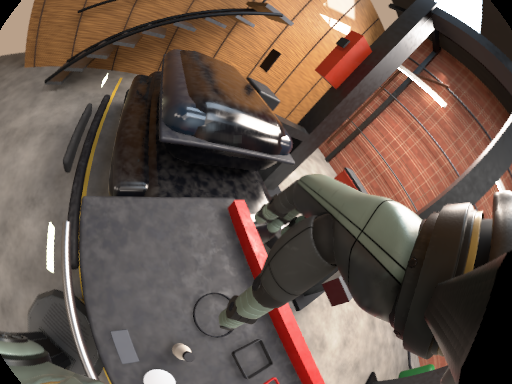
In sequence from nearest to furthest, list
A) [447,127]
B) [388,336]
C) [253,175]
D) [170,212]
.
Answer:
1. [170,212]
2. [253,175]
3. [388,336]
4. [447,127]

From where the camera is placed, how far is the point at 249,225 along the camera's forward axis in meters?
0.79

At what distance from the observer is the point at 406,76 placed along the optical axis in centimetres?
323.8

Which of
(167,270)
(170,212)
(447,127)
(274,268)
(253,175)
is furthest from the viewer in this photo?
(447,127)

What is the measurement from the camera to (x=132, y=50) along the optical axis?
2.04m

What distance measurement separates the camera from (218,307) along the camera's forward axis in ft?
1.83

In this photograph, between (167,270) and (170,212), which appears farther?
(170,212)

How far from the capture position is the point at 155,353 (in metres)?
0.34

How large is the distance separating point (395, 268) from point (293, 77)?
500.4 centimetres

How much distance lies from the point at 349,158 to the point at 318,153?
0.98m

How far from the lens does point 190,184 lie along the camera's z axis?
1.01 m

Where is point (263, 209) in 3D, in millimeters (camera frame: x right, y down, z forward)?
(9, 21, 217)

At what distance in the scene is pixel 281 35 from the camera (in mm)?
2865

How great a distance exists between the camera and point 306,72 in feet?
12.90

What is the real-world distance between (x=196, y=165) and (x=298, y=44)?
402.9 centimetres

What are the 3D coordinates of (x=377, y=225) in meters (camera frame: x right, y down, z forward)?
(0.049, 0.013, 0.061)

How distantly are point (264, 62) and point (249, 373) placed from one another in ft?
10.10

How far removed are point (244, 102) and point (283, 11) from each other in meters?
3.42

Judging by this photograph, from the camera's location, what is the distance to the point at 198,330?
46.3 centimetres

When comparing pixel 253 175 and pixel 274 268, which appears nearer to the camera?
pixel 274 268

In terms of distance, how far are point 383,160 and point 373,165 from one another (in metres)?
0.34

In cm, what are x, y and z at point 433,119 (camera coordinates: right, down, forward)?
(464.4, -189.7, 287.7)

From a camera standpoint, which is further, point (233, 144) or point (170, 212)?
point (233, 144)
